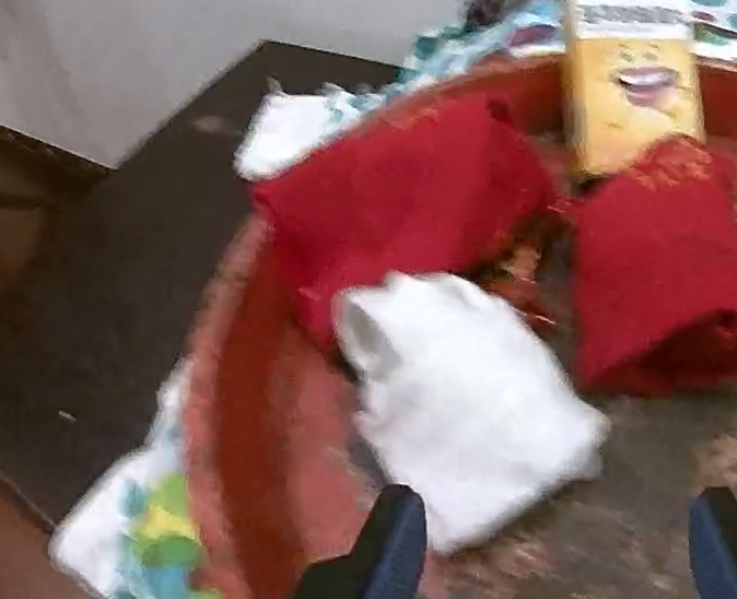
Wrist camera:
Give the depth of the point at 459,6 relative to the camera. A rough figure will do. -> 53 cm
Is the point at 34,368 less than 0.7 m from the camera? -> yes
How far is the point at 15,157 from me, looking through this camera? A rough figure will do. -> 139 cm
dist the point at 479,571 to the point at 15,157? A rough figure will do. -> 155 cm
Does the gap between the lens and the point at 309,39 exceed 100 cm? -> no
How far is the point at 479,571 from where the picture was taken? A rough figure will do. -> 18 cm
